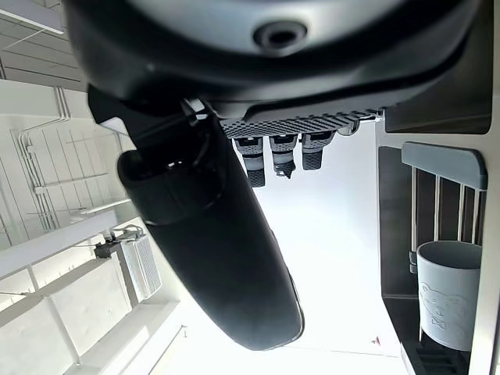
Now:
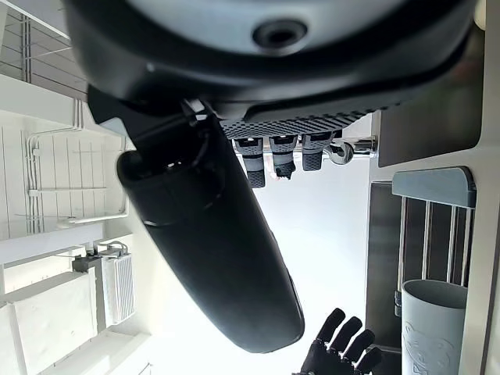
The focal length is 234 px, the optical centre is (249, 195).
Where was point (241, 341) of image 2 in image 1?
on the gripper
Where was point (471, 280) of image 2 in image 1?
[483, 258]
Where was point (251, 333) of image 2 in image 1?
on the gripper
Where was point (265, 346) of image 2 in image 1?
on the gripper
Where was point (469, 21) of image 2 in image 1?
on the gripper
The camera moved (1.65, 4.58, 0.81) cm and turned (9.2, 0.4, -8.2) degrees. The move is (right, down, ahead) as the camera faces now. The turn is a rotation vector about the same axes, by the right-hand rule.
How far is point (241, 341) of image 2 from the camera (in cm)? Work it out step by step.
Same point in image 1: it moves with the camera, so can't triangulate
Depth by eye ≈ 8.0 cm
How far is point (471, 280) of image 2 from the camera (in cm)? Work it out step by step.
Same point in image 1: (483, 258)
Lens distortion: small
With the camera's turn undone = (483, 258) rotated by (-9.2, -0.4, 8.2) degrees = (481, 336)
Shift in y = 336 - 280 = 56 px
Pixels from centre = 336 - 195 = 141 px
Depth = (focal length * move down - pixels from centre * move ahead) / shift = (234 * 4.58 - 141 * 0.81) / 56 = (1071.72 - 114.21) / 56 = 957.51 / 56 = 17.1 cm
